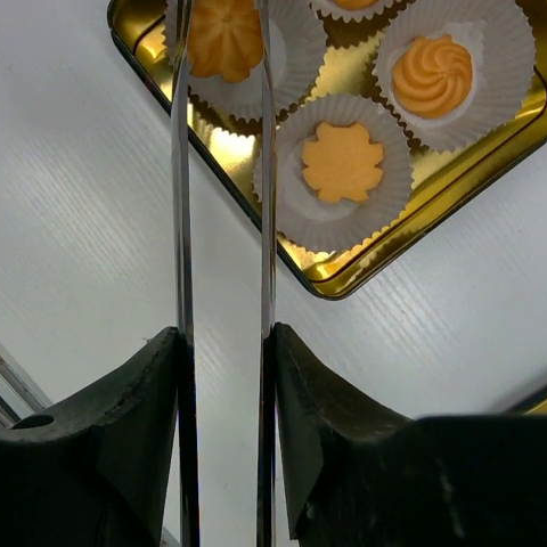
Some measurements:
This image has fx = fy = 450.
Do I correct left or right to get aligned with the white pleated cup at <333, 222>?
Right.
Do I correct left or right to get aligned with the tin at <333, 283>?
Right.
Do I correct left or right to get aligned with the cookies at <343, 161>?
Right.
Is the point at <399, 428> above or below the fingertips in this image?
Below.
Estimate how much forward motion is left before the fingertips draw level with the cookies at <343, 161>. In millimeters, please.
~115 millimeters.
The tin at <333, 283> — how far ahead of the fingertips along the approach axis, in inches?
~2.8 inches.
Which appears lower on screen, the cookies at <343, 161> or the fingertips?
The fingertips.
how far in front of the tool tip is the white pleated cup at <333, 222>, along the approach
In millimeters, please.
~94 millimeters.
